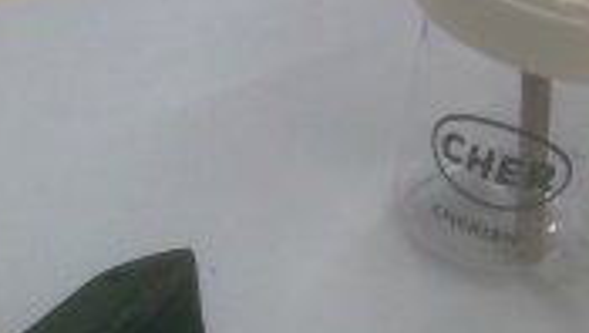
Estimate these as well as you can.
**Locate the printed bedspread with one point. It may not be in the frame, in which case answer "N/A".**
N/A

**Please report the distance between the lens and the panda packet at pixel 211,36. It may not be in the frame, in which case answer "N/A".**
N/A

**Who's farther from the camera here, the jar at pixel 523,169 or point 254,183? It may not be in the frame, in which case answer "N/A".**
point 254,183

